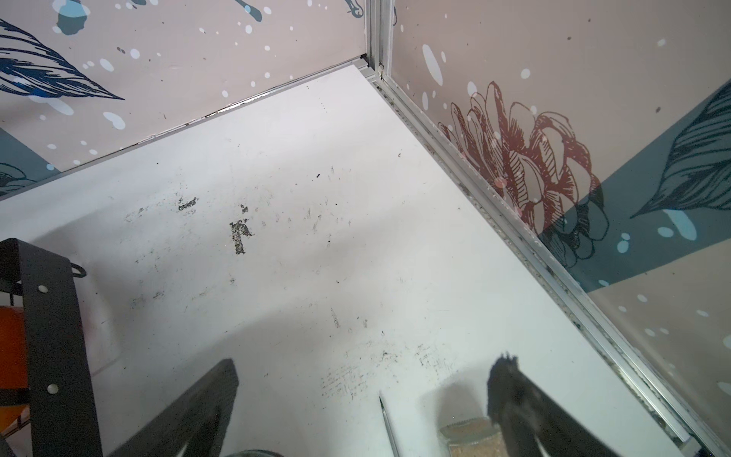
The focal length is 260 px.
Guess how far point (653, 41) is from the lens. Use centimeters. The range from the camera to point (653, 41) is 19 centimeters.
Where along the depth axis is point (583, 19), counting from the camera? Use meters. Relative to the camera, point (583, 19) sits at a depth of 0.22 meters.
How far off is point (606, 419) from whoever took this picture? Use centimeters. The depth of point (606, 419) is 23 centimeters.
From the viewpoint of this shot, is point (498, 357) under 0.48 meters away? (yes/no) yes
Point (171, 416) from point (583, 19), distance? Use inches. Between point (171, 416) and point (583, 19), the distance is 14 inches.
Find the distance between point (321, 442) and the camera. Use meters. Relative to the camera, point (321, 442) sits at a depth of 0.23 meters.
